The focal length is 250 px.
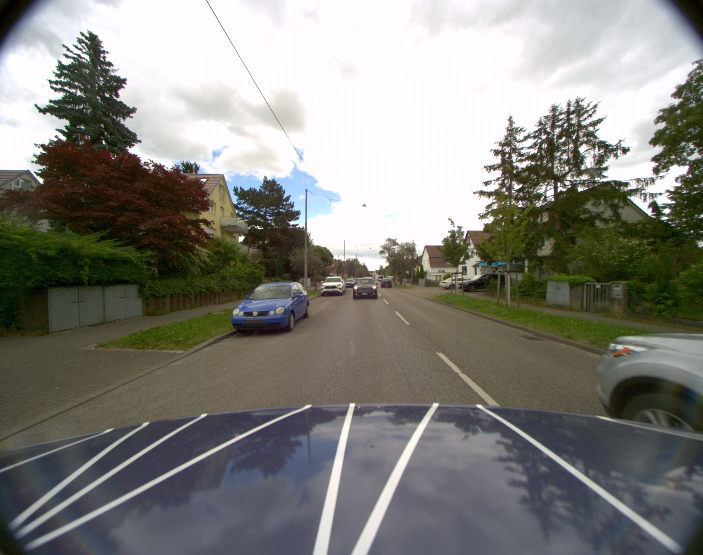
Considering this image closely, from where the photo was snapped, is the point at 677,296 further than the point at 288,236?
No

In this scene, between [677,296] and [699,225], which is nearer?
[677,296]

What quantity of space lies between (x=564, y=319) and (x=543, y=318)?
1.02 metres

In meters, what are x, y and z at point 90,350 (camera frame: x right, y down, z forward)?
(-6.01, 1.61, 5.65)

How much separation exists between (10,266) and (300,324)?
7.23 metres

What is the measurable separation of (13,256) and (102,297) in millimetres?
2264

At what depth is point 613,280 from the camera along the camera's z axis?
10575 millimetres

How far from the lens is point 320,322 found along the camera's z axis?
9.22 m

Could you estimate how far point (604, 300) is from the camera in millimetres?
10697

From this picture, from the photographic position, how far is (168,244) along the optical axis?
34.8 feet

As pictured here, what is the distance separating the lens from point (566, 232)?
19805 millimetres

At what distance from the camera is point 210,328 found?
7781 mm

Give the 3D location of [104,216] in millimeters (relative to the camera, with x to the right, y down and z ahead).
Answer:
(-9186, -2355, 9129)

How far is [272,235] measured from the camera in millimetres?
41436

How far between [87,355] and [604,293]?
18.3 metres

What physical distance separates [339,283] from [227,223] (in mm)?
14995

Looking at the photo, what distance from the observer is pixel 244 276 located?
17357 millimetres

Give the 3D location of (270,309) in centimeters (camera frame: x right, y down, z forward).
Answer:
(-235, 82, 701)

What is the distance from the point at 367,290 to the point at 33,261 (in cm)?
1519

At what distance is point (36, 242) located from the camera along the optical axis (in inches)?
249

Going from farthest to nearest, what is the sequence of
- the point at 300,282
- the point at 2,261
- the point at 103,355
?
the point at 300,282, the point at 2,261, the point at 103,355

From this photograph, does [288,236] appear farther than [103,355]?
Yes

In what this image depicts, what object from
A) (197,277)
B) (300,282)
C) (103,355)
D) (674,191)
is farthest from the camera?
(300,282)
